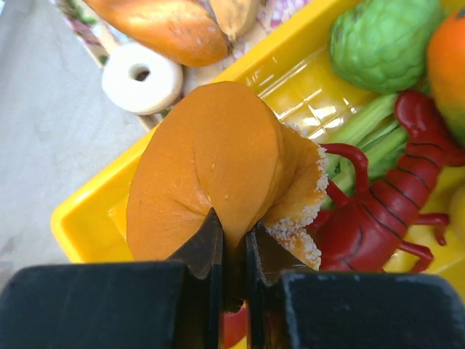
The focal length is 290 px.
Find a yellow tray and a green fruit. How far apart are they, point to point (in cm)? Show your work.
Yellow tray: at (87, 218), depth ≈ 25.9 cm
Green fruit: at (381, 43), depth ≈ 17.5 cm
Gap in the image plane ≈ 25.6 cm
Depth gap = 25.9 - 17.5 = 8.4 cm
Straight-line distance = √(gap in the image plane² + depth gap²) = √(25.6² + 8.4²) = 26.9 cm
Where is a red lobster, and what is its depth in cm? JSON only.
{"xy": [386, 210], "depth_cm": 19.2}
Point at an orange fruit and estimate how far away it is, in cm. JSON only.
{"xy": [450, 65], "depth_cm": 15.5}
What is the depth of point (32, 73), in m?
0.306
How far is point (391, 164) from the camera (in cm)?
21.8
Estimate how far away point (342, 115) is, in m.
0.245
